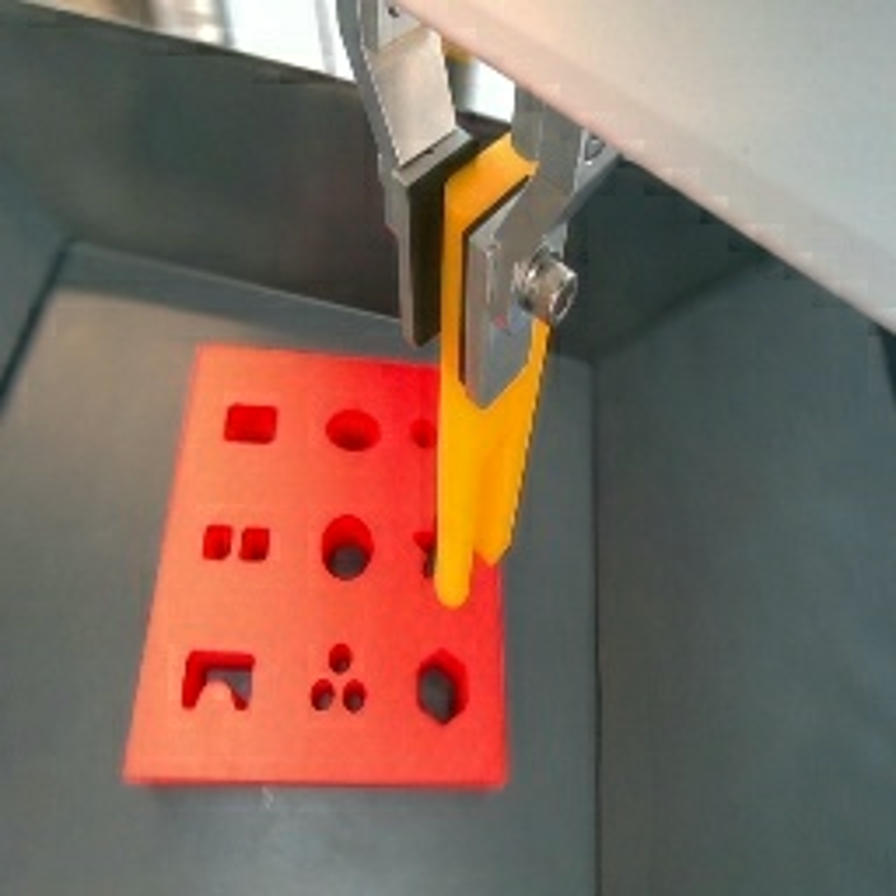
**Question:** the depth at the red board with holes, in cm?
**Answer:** 35.6 cm

